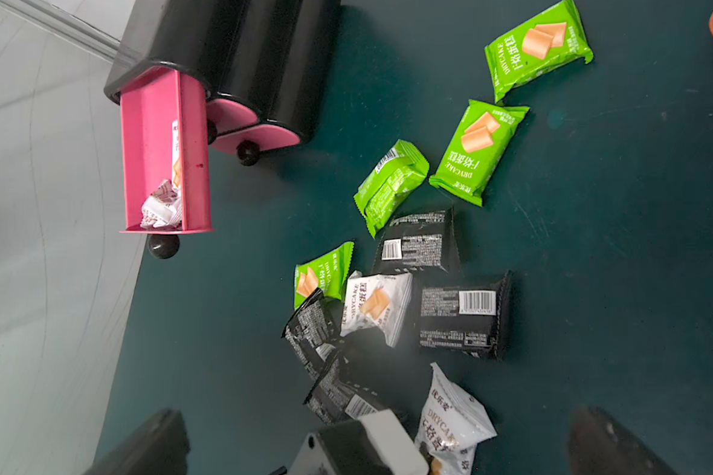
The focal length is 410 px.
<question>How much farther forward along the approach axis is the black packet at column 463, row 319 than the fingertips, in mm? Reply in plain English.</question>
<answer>The forward distance from the fingertips along the gripper's axis to the black packet at column 463, row 319 is 161mm.</answer>
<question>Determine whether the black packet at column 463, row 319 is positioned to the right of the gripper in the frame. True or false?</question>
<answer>true</answer>
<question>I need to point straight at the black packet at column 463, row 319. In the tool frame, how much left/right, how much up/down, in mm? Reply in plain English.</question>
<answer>To center the black packet at column 463, row 319 on the tool axis, the gripper moves 65mm right and 105mm down.</answer>
